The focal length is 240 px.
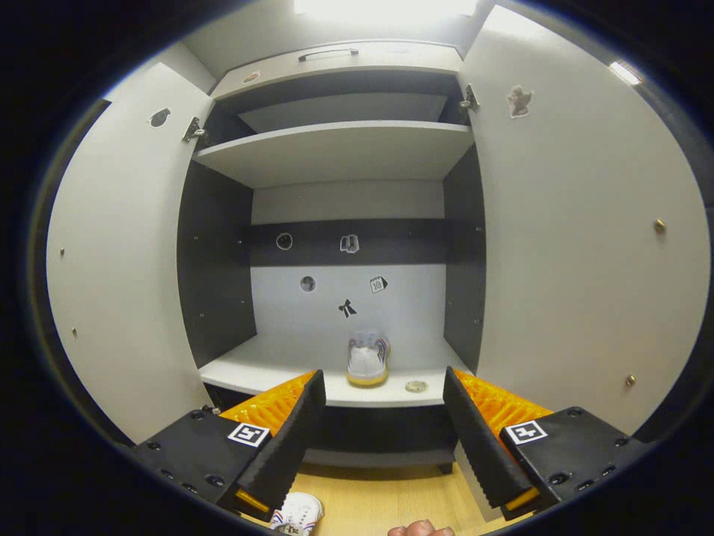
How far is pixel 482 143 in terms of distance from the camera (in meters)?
0.27

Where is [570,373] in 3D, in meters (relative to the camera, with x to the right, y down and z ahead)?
(0.172, 0.099, 0.115)

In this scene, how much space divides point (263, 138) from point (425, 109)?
14.76 inches

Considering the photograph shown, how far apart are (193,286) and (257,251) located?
225 millimetres

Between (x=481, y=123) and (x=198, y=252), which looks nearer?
(x=481, y=123)

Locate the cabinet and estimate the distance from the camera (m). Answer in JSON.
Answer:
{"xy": [345, 152], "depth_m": 0.402}

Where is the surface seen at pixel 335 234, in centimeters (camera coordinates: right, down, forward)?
(-5.3, -8.9, 55.3)

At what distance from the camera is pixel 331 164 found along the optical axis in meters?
0.46

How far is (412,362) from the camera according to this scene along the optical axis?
40.1cm

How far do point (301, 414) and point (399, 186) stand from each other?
22.37 inches

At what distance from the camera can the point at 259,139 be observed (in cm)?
32.3

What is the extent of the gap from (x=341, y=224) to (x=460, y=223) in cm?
27.4

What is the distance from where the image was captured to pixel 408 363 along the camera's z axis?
0.40 meters

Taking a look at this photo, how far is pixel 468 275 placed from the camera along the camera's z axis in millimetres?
379

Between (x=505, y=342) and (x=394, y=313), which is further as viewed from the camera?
(x=394, y=313)

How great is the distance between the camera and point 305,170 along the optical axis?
18.85 inches

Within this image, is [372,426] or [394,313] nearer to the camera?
[372,426]

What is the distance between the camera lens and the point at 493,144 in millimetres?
239
